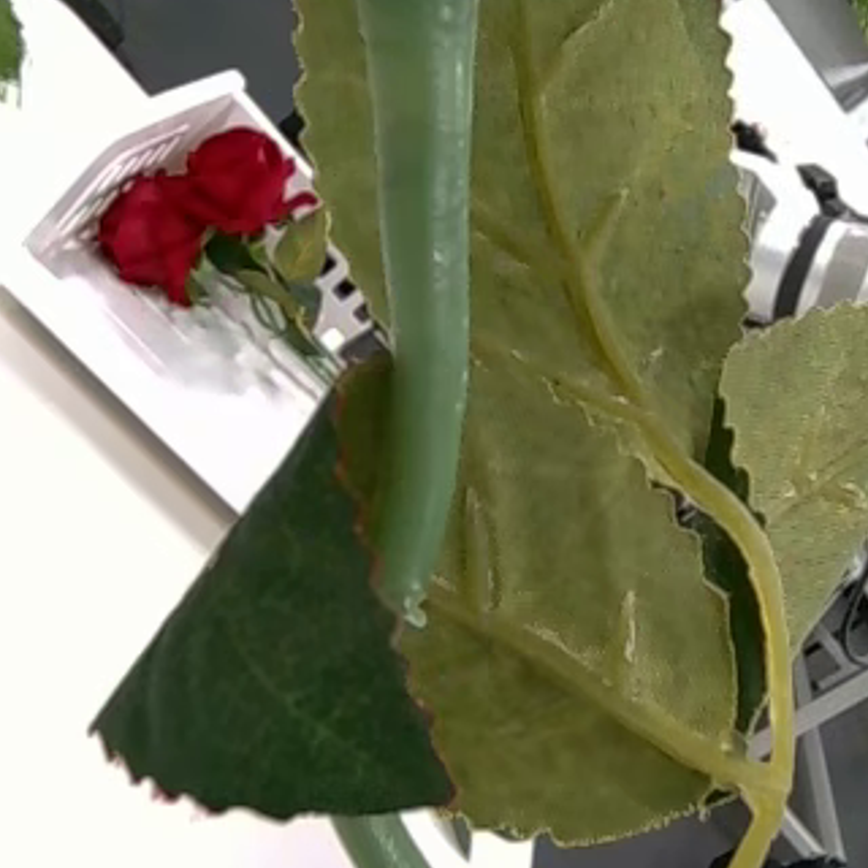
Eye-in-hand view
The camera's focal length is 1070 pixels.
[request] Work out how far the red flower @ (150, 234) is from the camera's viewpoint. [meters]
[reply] around 0.699 meters
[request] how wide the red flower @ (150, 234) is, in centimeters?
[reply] around 6.6 centimeters
